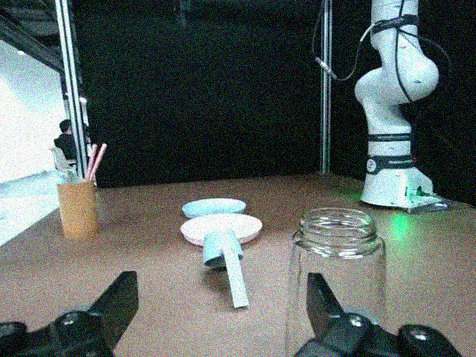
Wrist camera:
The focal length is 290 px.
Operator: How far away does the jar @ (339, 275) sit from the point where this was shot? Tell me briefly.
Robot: Somewhere near 196 millimetres.
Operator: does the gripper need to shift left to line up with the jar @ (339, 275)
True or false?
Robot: False
